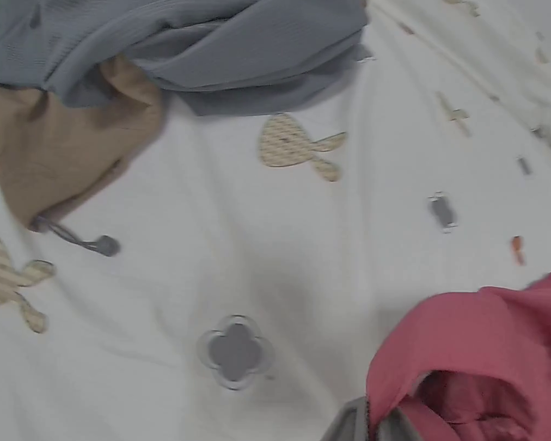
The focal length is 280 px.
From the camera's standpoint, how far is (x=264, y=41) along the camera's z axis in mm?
193

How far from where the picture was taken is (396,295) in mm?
220

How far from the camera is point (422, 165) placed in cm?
28.3

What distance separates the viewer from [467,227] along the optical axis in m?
0.267

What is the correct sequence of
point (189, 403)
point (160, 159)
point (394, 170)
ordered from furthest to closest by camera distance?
point (394, 170), point (160, 159), point (189, 403)

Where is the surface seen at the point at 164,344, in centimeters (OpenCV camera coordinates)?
(-7.7, 7.8, 17.8)

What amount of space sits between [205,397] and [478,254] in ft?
0.978

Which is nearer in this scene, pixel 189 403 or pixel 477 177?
pixel 189 403

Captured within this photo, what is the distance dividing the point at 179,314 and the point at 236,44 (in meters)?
0.183

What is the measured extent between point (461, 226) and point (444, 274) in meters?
0.069

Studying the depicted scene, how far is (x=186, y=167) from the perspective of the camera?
227mm

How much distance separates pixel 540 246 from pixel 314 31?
409mm

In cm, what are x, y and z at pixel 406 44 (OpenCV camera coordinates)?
(18.3, -28.5, 37.7)

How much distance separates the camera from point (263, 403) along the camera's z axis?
173 mm

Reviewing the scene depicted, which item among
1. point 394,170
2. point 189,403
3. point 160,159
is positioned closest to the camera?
point 189,403

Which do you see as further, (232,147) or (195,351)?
(232,147)

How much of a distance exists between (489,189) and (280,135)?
280mm

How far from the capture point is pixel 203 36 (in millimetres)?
174

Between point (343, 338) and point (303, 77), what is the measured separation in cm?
22.6

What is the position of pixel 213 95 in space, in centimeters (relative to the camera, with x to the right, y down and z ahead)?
(-5.6, -10.4, 24.0)

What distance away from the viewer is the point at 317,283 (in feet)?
0.691

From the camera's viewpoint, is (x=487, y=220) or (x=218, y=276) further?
(x=487, y=220)

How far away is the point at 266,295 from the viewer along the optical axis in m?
0.202
